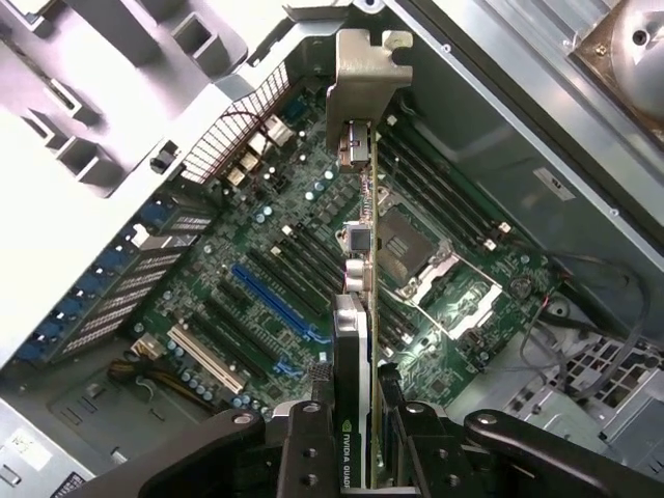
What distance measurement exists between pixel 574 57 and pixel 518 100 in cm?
24.5

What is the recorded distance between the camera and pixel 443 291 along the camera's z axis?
387 millimetres

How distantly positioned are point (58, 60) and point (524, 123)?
0.414 metres

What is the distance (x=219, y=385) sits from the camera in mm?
387

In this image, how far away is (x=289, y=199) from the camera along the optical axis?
38.0 centimetres

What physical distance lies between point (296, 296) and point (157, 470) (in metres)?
0.297

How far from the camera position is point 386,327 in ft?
1.262

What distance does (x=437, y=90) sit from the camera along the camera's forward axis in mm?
290

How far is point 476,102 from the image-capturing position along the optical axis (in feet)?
0.823

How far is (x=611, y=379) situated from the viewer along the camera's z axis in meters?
0.348

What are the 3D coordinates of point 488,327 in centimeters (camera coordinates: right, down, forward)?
(15.0, 7.0, 38.9)

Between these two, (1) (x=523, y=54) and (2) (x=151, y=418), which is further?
(1) (x=523, y=54)

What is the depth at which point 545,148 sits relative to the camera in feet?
0.774

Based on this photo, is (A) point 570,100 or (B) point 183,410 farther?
(A) point 570,100

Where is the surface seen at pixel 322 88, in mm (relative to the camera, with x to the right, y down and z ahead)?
(-8, -150, 368)

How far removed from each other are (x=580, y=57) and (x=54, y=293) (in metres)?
0.491

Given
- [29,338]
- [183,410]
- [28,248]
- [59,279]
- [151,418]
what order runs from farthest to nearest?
[28,248], [183,410], [151,418], [29,338], [59,279]

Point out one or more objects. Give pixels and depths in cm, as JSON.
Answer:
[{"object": "silver processor socket", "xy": [422, 261], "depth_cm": 38.3}, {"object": "gpu", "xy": [353, 312], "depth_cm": 14.5}]
